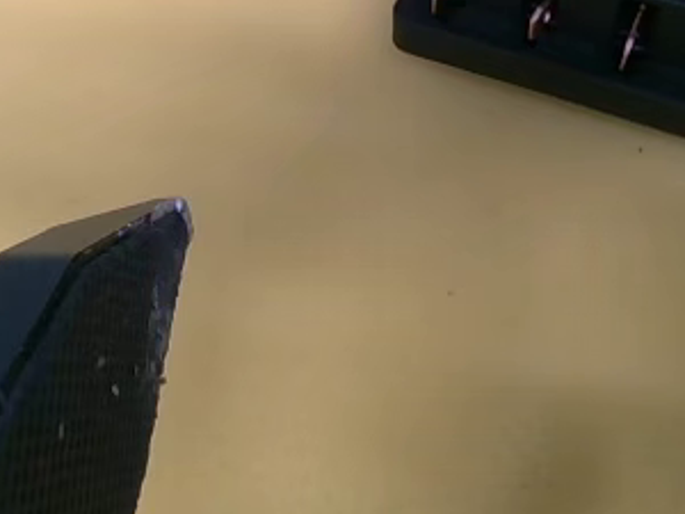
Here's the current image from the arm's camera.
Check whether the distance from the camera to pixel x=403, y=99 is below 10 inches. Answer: Yes
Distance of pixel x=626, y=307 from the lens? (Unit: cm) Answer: 12.9 centimeters
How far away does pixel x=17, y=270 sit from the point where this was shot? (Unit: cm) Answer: 7.5 centimeters
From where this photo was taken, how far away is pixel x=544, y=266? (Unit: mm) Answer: 134 millimeters
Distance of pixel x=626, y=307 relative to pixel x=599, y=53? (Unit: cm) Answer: 4.2 centimeters
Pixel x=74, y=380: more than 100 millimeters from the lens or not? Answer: No
